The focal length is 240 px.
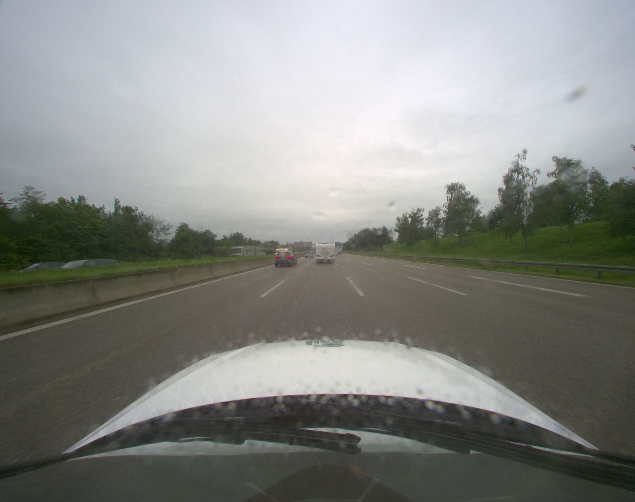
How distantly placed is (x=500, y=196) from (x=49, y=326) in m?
36.8

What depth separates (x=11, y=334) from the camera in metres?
4.52

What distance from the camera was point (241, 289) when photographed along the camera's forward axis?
9.72 m

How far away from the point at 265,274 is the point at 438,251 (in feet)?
146

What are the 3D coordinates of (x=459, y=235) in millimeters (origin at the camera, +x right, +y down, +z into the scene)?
(28005, -2874, 48308)

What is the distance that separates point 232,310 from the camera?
6260 millimetres

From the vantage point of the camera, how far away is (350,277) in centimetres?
1393

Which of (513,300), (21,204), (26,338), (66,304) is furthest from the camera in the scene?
(21,204)

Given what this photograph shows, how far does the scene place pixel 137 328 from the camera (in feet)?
15.9

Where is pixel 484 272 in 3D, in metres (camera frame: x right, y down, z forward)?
(10.73, 1.52, 15.65)

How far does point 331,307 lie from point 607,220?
2626 cm

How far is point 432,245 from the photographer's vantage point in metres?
59.5

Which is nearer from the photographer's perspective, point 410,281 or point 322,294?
point 322,294

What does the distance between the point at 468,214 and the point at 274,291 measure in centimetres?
4213

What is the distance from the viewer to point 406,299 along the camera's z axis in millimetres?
7302

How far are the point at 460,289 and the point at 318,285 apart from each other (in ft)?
18.5

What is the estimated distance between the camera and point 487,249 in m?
35.5

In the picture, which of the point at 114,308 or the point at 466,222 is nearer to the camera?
the point at 114,308

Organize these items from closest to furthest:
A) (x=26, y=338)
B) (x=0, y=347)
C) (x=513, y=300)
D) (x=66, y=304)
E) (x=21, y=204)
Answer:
(x=0, y=347) < (x=26, y=338) < (x=66, y=304) < (x=513, y=300) < (x=21, y=204)

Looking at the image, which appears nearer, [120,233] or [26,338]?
[26,338]

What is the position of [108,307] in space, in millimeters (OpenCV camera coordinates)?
(-6345, 1712, 7077)

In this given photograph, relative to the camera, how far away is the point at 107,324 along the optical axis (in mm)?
5102

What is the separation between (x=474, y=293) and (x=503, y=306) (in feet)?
6.40
